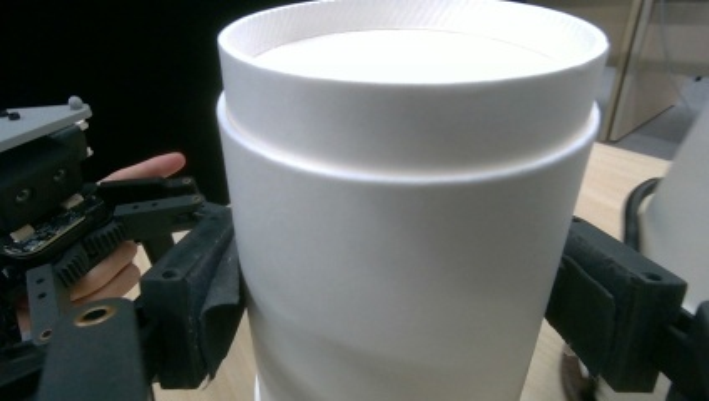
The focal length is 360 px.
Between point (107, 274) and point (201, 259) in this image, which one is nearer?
point (201, 259)

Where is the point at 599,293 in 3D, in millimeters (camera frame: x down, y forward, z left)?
(18, 70, -48)

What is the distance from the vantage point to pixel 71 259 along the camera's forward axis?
179 millimetres

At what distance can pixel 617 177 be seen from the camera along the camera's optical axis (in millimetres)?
385

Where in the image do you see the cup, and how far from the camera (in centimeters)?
(410, 218), 5.0 centimeters

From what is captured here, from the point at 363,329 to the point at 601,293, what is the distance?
47 mm

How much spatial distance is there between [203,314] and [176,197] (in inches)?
6.88

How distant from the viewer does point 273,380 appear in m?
0.080

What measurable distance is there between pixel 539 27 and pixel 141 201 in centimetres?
22.6

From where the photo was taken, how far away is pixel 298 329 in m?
0.066

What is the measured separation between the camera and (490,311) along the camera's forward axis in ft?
0.203

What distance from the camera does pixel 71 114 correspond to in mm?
189

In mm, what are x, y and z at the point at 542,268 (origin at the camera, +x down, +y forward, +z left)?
(12, 64, -34)

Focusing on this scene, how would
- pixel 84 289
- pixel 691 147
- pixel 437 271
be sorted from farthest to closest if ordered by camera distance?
pixel 84 289 > pixel 691 147 > pixel 437 271

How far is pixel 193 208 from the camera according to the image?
8.41 inches

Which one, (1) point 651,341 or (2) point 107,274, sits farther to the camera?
(2) point 107,274

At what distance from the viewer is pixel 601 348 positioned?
70 millimetres
